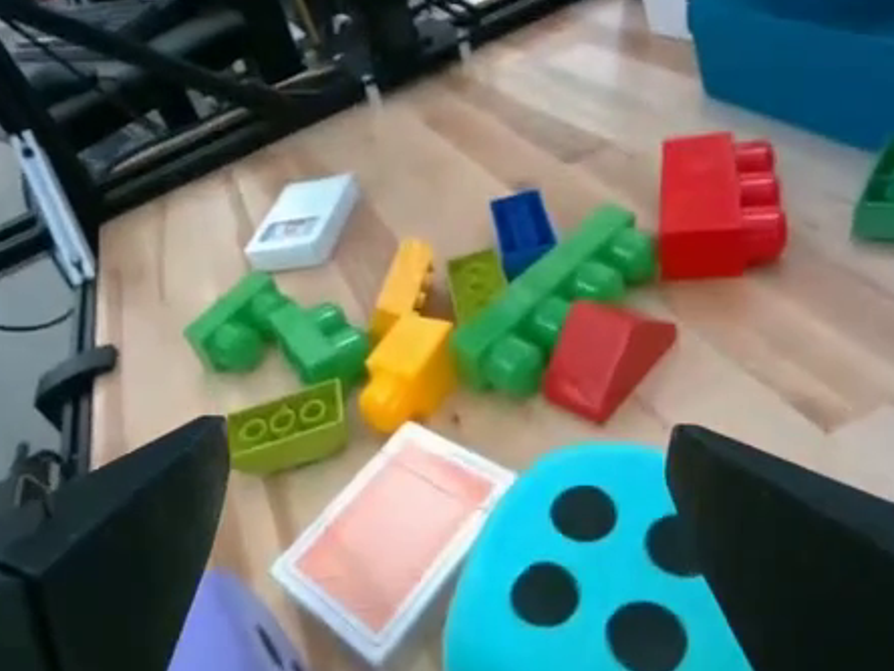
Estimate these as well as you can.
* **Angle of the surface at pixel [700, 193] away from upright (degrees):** 90 deg
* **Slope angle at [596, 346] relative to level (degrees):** 38 deg
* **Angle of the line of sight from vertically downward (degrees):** 50 deg
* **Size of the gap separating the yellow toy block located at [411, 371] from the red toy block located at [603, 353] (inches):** 1.8 inches
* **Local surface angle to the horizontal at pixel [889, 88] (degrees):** 82 deg
